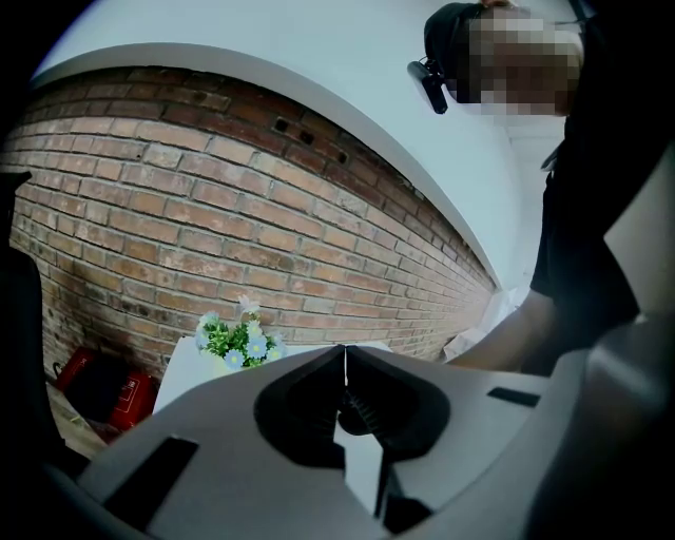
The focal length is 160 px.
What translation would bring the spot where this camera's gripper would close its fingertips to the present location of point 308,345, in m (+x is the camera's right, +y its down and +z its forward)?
(-0.118, 0.231, 0.435)

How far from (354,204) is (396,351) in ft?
2.82

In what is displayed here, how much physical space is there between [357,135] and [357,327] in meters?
0.68

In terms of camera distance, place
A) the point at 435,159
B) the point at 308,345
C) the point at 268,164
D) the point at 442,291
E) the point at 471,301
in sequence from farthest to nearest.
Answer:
the point at 471,301
the point at 442,291
the point at 308,345
the point at 435,159
the point at 268,164

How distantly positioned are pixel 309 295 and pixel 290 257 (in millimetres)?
139

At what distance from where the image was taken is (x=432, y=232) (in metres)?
0.71

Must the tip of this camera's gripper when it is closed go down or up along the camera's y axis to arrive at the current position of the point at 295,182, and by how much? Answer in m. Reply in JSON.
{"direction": "up", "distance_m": 0.282}

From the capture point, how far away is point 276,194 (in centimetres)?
37.7

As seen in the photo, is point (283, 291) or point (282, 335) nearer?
point (283, 291)

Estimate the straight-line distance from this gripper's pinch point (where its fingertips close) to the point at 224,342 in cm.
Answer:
27.4

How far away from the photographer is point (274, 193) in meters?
0.37

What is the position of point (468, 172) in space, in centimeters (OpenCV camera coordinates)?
(57.8, -42.6, 52.4)

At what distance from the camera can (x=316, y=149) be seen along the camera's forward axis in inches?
15.04

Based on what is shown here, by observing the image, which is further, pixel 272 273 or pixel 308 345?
pixel 308 345

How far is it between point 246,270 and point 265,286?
0.228 ft

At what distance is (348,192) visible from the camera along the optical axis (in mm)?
464

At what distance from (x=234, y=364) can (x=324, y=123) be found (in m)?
0.62

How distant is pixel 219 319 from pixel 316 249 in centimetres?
35.4

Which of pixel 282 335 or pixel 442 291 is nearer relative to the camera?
pixel 282 335

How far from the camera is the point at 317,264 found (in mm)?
484

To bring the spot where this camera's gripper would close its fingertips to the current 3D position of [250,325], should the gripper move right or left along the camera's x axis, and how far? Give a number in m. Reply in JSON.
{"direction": "left", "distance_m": 0.180}

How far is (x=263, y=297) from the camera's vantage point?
432mm

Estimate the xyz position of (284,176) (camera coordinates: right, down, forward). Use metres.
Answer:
(-0.142, -0.240, 0.371)

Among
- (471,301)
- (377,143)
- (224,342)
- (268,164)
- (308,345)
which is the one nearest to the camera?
(224,342)

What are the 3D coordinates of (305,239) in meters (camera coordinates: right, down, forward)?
(-0.095, -0.081, 0.445)

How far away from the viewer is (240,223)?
356mm

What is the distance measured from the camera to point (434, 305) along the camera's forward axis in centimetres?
92.0
